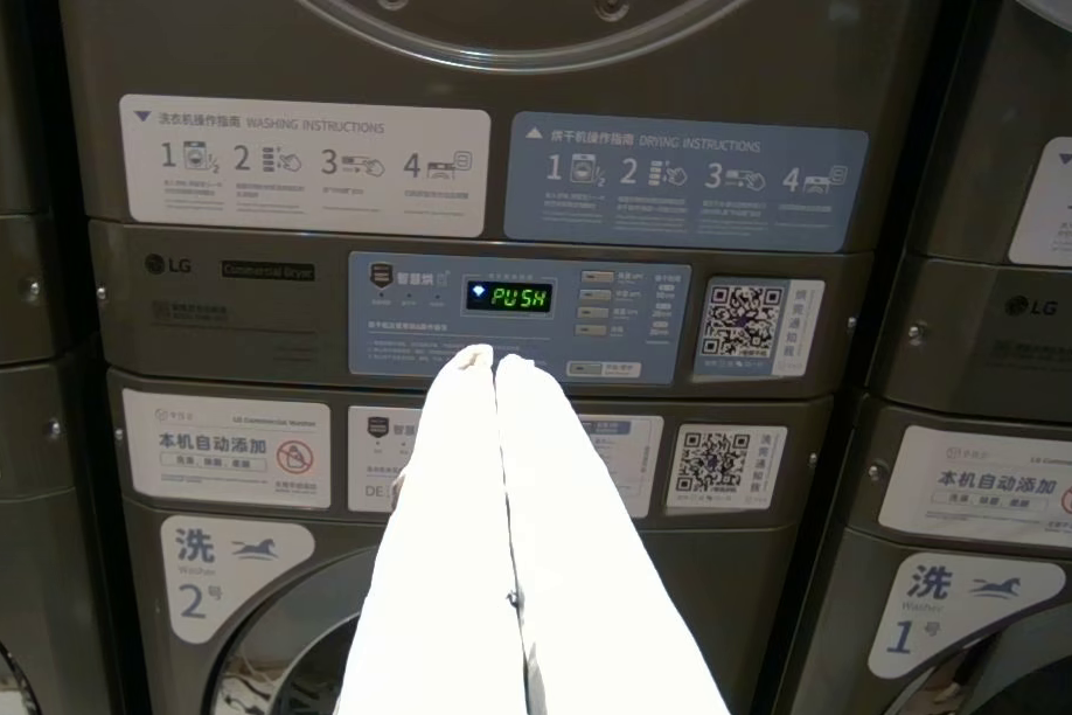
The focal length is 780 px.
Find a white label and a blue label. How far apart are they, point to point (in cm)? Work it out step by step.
White label: at (238, 161), depth: about 59.6 cm
Blue label: at (617, 179), depth: about 59.9 cm
Gap in the image plane: about 29.3 cm
Depth gap = 59.9 - 59.6 = 0.3 cm
Total distance = sqrt(gap in the image plane^2 + depth gap^2) = sqrt(29.3^2 + 0.3^2) = 29.3 cm
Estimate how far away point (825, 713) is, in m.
0.822
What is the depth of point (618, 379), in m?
0.668
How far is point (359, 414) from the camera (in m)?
0.679
